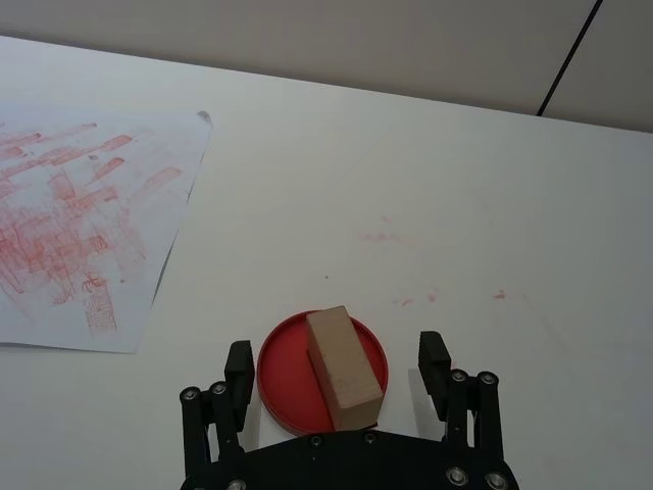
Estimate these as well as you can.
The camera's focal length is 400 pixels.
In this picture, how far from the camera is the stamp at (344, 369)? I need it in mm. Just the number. 173
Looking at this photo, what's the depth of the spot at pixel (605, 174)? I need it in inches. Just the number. 12.5
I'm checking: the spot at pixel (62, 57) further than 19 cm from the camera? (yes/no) yes
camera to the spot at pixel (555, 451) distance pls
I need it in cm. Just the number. 19.4
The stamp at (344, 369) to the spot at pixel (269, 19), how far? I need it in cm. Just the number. 30.5
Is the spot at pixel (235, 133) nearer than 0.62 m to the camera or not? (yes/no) yes
